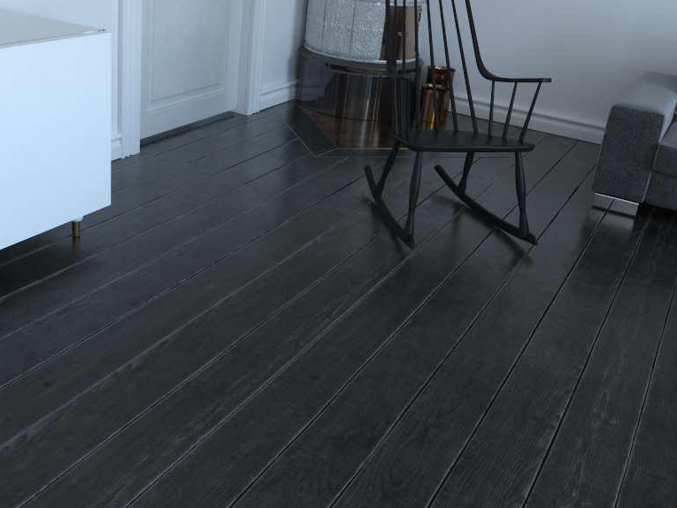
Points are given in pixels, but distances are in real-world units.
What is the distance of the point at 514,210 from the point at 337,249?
3.20 feet

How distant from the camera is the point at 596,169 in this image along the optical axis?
3.51 meters

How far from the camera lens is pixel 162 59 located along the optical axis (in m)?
3.67

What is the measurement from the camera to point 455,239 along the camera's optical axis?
3089 millimetres

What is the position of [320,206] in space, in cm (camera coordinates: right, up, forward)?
(-7, 20, 324)

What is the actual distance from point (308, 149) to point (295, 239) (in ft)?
3.66

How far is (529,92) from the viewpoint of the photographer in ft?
15.3

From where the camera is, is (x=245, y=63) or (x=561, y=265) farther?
(x=245, y=63)

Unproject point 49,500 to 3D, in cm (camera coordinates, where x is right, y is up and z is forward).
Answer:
(-60, -51, 162)

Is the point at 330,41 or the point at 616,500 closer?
the point at 616,500

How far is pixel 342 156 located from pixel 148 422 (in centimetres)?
224

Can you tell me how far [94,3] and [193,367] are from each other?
1773 mm

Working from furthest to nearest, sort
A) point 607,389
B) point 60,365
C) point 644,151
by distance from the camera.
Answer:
1. point 644,151
2. point 607,389
3. point 60,365

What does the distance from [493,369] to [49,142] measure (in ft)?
4.93

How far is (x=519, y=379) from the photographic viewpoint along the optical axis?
224cm

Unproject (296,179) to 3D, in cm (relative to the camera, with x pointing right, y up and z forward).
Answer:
(-19, 34, 351)

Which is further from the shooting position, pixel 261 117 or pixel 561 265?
pixel 261 117

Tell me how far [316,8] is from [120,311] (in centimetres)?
270

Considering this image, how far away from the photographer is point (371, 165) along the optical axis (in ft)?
12.5

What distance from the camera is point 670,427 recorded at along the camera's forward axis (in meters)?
2.12

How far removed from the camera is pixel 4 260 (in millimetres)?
2515

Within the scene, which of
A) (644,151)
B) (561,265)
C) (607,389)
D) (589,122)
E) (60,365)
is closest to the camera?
(60,365)

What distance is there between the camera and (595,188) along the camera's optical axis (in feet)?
11.6
